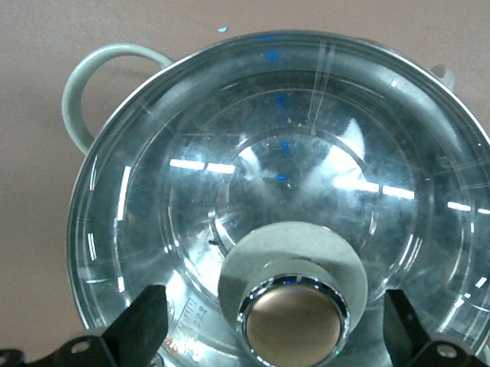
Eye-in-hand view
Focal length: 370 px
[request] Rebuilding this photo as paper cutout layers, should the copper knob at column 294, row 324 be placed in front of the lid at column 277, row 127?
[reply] yes
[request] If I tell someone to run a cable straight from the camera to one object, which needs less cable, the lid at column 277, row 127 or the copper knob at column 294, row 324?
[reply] the copper knob
